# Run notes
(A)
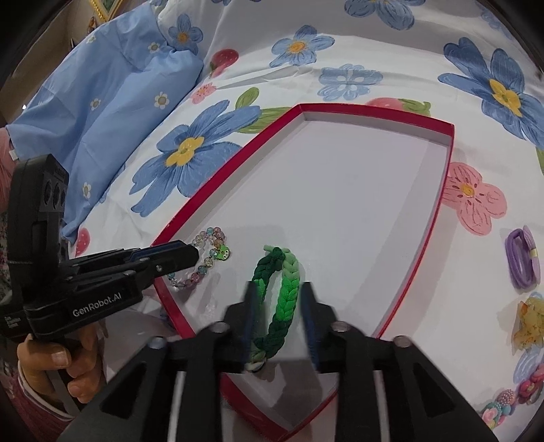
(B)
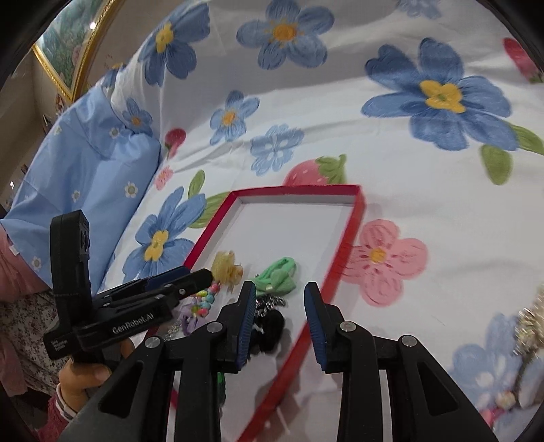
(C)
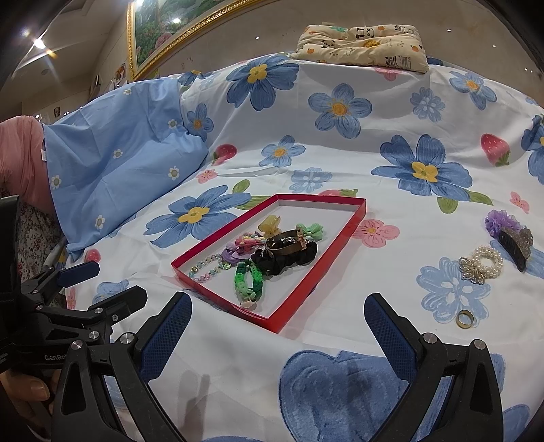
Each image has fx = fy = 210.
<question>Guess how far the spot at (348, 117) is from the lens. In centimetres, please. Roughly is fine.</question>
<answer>49 centimeters</answer>
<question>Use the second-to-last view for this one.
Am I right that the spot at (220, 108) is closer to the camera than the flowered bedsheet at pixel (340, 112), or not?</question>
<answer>no</answer>
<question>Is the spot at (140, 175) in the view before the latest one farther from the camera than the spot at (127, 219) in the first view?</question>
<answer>yes</answer>
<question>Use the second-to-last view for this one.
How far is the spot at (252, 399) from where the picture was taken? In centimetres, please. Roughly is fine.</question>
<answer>14 centimeters</answer>
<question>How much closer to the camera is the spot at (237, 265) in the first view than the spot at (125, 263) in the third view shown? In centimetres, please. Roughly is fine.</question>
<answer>18 centimeters</answer>
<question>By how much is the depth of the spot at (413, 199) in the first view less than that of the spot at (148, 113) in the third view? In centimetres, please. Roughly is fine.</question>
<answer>53 centimeters</answer>
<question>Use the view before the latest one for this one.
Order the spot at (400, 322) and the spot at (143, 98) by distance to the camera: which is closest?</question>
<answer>the spot at (400, 322)</answer>
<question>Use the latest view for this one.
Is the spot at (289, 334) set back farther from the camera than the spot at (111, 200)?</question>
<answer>no</answer>
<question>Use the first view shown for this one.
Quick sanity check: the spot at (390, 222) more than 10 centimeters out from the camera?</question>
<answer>yes</answer>
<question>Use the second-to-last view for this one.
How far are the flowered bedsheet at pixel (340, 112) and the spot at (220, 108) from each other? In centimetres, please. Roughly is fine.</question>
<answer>28 centimeters</answer>
